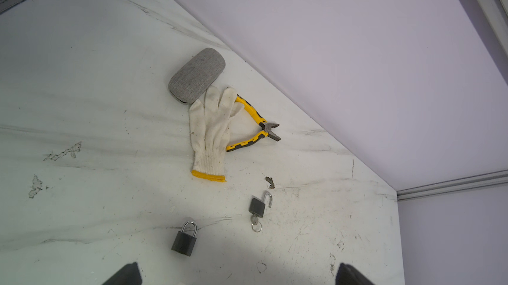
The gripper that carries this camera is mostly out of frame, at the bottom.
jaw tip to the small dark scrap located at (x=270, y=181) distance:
15 in.
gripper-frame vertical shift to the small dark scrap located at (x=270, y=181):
Down: 6 in.
